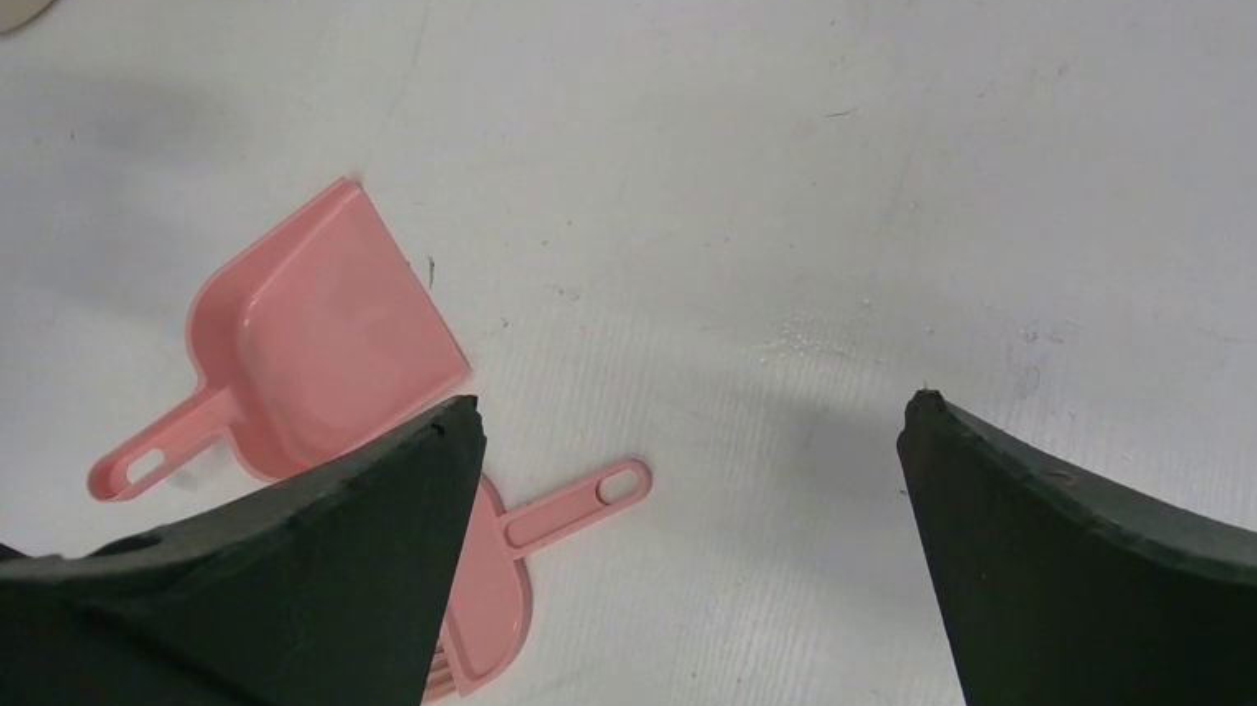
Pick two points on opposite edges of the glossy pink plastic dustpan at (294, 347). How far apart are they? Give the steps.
Actual size ~ 20.5 cm
Opposite edges: (89, 476), (414, 273)
Size in the image = sqrt((414 - 89)**2 + (476 - 273)**2) = 383 px
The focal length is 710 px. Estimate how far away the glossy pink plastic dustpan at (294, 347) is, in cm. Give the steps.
Depth = focal length * actual size / size in the image = 710 * 20.5 / 383 = 38.0 cm
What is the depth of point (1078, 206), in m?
0.30
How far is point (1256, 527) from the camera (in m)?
0.27
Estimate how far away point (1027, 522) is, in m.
0.09
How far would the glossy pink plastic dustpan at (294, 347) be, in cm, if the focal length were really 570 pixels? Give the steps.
Depth = focal length * actual size / size in the image = 570 * 20.5 / 383 = 30.5 cm
